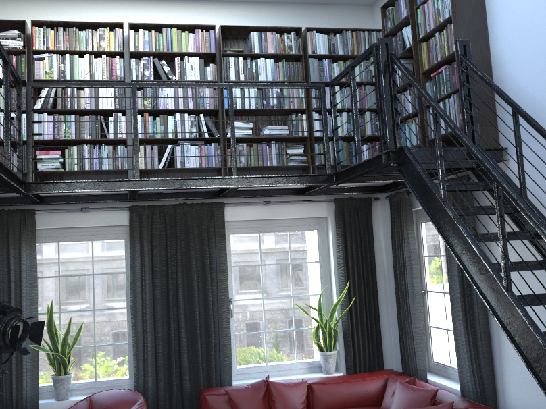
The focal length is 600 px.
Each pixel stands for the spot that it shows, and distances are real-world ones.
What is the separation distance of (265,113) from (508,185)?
3364mm

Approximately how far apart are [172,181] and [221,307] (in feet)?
4.84

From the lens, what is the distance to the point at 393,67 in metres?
4.34

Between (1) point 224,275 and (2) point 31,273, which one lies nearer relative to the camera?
(2) point 31,273

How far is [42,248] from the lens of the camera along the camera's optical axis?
5.72 metres

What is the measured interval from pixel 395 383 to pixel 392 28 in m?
3.23

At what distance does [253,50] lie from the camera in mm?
6005

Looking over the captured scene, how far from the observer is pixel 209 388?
18.4ft

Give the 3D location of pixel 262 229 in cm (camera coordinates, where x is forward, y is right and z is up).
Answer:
(624, -11, -26)

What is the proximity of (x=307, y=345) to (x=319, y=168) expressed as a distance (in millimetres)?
1846

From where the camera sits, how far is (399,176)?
218 inches

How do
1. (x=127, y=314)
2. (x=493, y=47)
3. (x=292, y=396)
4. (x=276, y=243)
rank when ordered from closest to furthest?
(x=493, y=47)
(x=292, y=396)
(x=127, y=314)
(x=276, y=243)

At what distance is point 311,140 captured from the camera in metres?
6.10

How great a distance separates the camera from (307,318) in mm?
6296

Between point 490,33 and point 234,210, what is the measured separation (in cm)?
286

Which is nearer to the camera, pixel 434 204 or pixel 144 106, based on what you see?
pixel 434 204

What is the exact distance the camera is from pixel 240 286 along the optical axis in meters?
6.16

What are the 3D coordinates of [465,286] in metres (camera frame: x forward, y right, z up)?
(4.88, 1.53, -0.65)

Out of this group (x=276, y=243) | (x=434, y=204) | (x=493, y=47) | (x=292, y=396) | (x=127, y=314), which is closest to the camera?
(x=434, y=204)

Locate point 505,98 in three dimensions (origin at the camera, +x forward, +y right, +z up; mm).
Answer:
(4009, 1528, 703)

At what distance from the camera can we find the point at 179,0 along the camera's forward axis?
6147mm

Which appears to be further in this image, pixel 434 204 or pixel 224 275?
pixel 224 275

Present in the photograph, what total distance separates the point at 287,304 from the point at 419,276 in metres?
1.37
